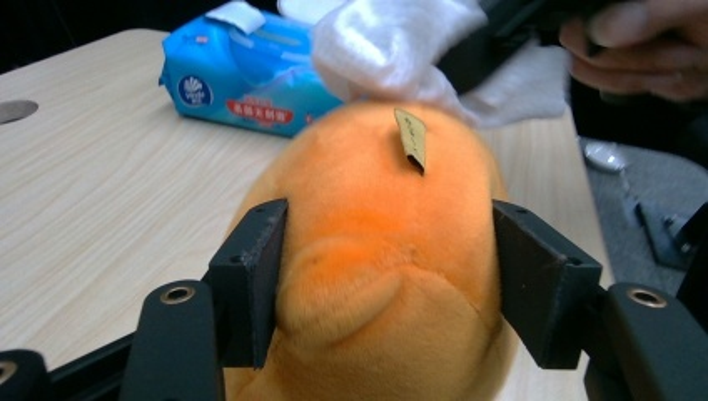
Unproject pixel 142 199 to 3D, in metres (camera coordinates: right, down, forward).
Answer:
(-0.150, -0.001, 0.256)

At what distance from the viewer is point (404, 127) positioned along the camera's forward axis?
92mm

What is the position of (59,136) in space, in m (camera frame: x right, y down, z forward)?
(-0.255, -0.056, 0.311)

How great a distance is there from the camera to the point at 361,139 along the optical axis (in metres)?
0.090

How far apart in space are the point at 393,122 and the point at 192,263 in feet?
0.537

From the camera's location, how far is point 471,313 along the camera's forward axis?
0.075 metres

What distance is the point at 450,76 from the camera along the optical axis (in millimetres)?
130

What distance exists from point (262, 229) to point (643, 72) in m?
0.199

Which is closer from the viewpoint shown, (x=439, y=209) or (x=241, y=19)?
(x=439, y=209)

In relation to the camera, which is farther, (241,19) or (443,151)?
(241,19)

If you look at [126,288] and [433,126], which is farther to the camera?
[126,288]

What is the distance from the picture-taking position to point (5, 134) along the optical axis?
1.015 feet

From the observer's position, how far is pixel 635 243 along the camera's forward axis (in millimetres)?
1143

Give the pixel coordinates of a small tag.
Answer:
(411,137)

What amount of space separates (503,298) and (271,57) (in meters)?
0.270

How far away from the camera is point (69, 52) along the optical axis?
0.448m

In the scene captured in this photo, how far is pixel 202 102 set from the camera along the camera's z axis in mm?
317

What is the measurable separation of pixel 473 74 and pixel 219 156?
0.229m
